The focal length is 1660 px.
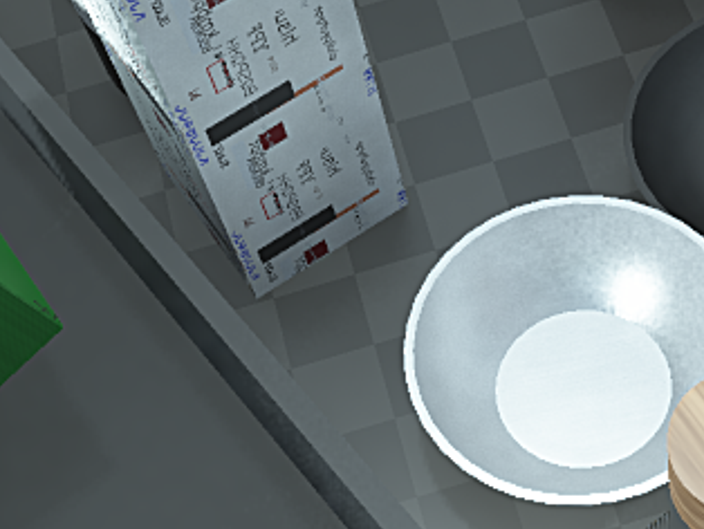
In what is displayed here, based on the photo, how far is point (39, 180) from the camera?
65.7cm

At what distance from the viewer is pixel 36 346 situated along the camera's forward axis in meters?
0.53

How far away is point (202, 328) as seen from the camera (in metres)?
0.55

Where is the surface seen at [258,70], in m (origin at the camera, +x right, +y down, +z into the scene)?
(-0.029, -0.061, 0.524)

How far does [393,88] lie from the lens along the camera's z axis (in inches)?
25.73

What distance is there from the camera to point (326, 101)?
21.80 inches

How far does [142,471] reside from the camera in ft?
1.91

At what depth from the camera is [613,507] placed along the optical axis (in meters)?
0.55

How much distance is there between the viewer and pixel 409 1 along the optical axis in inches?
26.60

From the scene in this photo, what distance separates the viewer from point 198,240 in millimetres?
632
